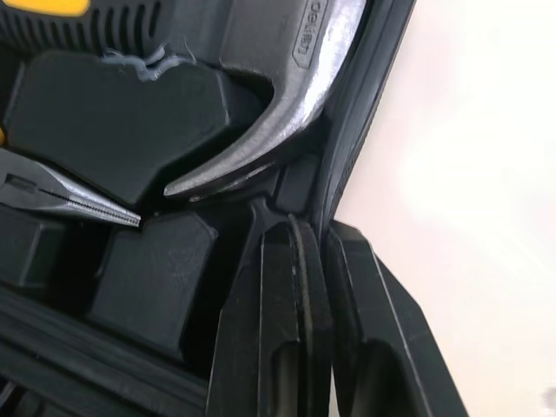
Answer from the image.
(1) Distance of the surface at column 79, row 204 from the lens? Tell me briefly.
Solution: Approximately 4.2 inches.
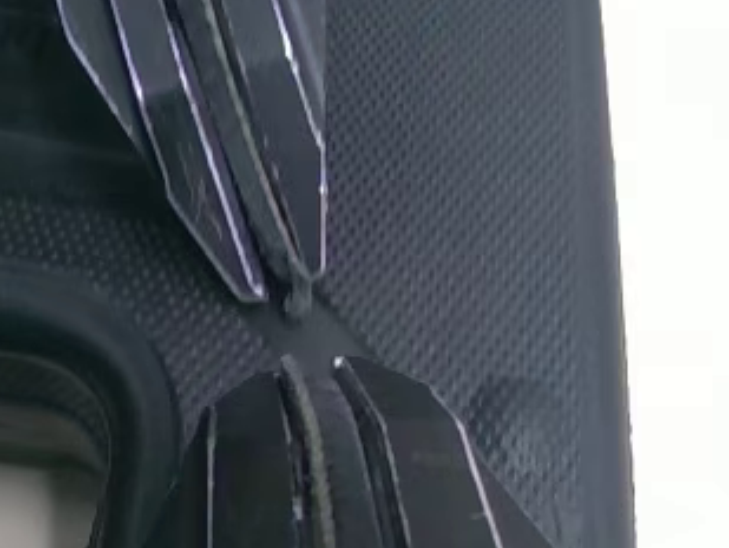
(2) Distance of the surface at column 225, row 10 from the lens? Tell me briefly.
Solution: Approximately 4.3 inches.
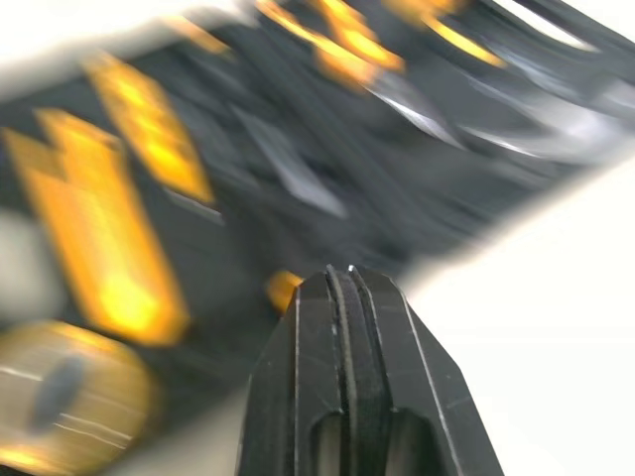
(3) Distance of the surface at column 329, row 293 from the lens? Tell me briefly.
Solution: Approximately 3.0 inches.
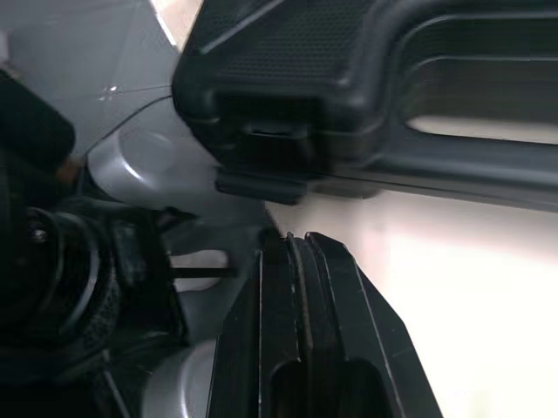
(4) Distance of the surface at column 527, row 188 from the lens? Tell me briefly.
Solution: Approximately 3.5 inches.
